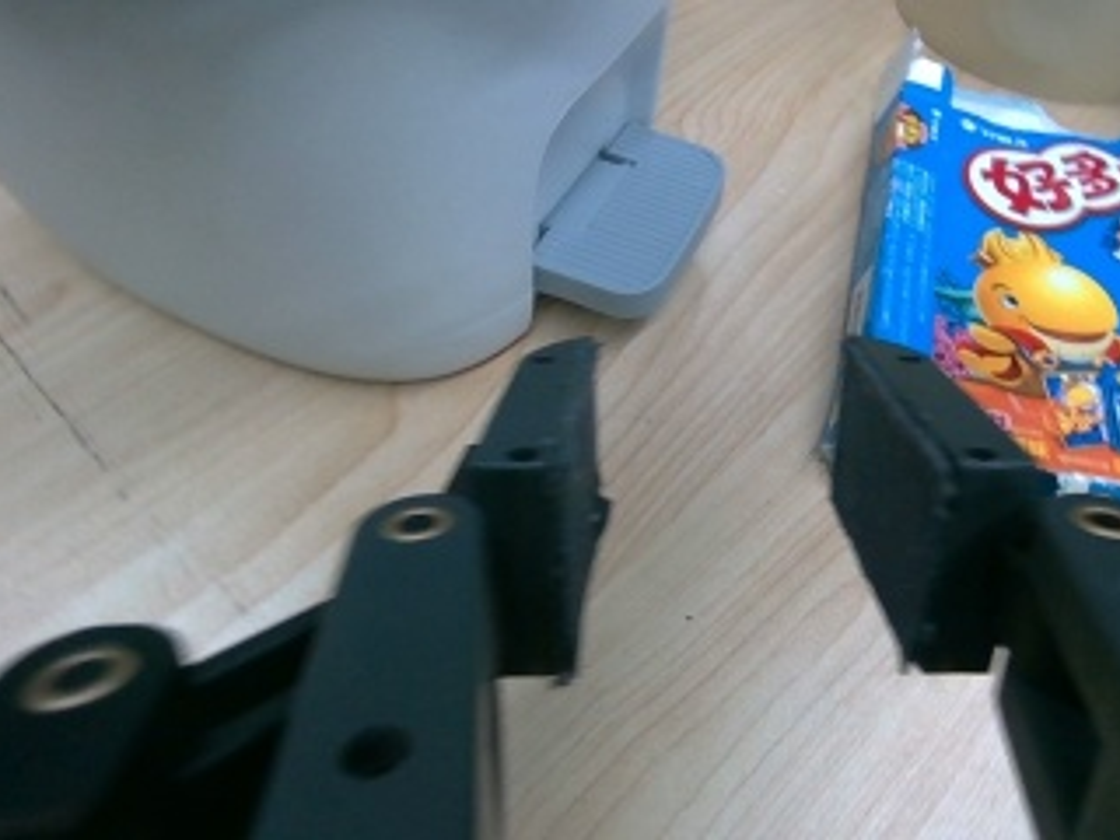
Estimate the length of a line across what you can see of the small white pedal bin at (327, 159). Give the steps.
Actual size: about 18.7 cm
Opposite edges: (12, 190), (719, 190)
Size in pixels = 719 - 12 = 707 px
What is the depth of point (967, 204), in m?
0.254
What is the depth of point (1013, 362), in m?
0.225
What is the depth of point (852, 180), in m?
0.286
